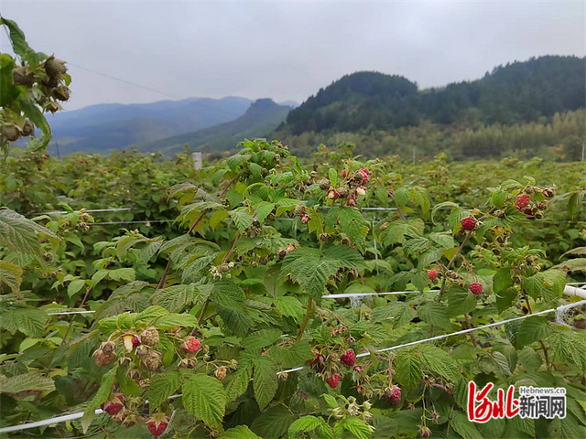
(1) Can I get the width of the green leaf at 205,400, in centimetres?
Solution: About 4.4 cm, judging by the image.
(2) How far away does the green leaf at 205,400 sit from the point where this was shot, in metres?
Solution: The camera is 0.470 m from the green leaf at 205,400.
